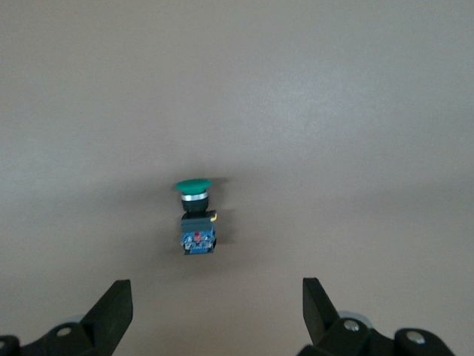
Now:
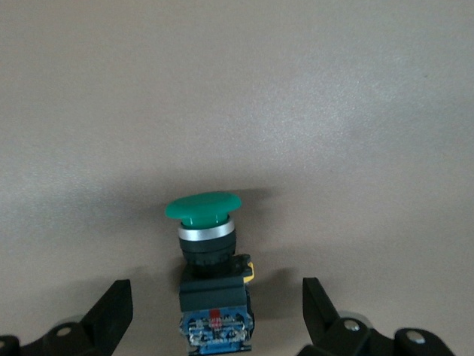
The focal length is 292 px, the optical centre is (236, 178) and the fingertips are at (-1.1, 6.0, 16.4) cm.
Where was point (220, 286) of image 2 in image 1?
[199, 222]
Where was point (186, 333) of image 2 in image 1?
[183, 243]
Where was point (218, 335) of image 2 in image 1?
[198, 244]
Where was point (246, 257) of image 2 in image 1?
[213, 211]
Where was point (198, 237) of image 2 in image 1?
[190, 199]
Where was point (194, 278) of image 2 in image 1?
[187, 217]
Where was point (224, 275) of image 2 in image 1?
[202, 216]
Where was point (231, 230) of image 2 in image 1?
[206, 196]
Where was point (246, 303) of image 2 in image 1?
[212, 230]
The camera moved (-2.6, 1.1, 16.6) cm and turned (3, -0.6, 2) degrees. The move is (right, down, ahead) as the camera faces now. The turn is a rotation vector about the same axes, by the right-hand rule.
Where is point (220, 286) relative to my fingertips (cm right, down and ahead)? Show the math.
Match in image 1: (199, 222)
Lens distortion: small
Without the rotation = (199, 222) rotated by (-3, 0.6, -2) degrees = (204, 239)
Parallax in y = 239 - 286 = -47 px
Pixels from centre = 239 - 178 = 61 px
Depth = (focal length · move down - pixels from centre · move ahead) / parallax = (292 · 1.1 - 61 · 16.6) / (-47) = (321.2 - 1012.6) / (-47) = -691.4 / (-47) = 14.7 cm
Right of the camera = (x - centre x) · depth / focal length = (220 - 236) · 14.7 / 292 = -0.8 cm
Down from the camera = (y - centre y) · depth / focal length = (286 - 178) · 14.7 / 292 = 5.4 cm
Offset = (right, down, depth) - fingertips = (-0.8, 5.4, 14.7) - (-1.1, 6.0, 16.4) = (0.3, -0.6, -1.7) cm
If I closed now, would that point be between the fingertips? yes
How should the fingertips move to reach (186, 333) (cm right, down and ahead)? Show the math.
Match in image 1: (183, 243)
Lens distortion: small
Without the rotation = (183, 243) rotated by (-3, 0.6, -2) degrees = (188, 261)
Parallax in y = 261 - 333 = -72 px
Pixels from centre = 261 - 178 = 83 px
Depth = (focal length · move down - pixels from centre · move ahead) / parallax = (292 · 1.1 - 83 · 16.6) / (-72) = (321.2 - 1377.8) / (-72) = -1056.6 / (-72) = 14.7 cm
Right of the camera = (x - centre x) · depth / focal length = (186 - 236) · 14.7 / 292 = -2.5 cm
Down from the camera = (y - centre y) · depth / focal length = (333 - 178) · 14.7 / 292 = 7.8 cm
Offset = (right, down, depth) - fingertips = (-2.5, 7.8, 14.7) - (-1.1, 6.0, 16.4) = (-1.4, 1.8, -1.7) cm
If I closed now, would that point be between the fingertips? maybe
